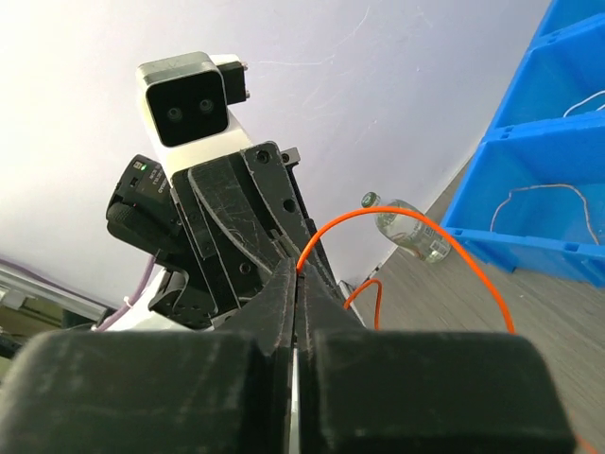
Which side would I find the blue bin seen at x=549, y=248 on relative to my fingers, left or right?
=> Right, that's it.
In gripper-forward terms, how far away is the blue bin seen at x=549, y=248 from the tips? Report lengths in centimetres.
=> 12.7 centimeters from the fingertips.
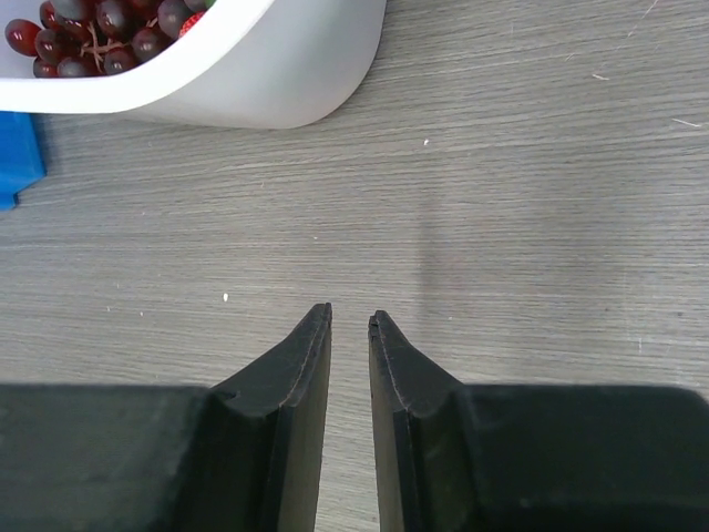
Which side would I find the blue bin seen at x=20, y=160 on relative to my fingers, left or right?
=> Left, that's it.
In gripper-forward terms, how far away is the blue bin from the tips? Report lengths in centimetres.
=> 18.9 centimeters from the fingertips.
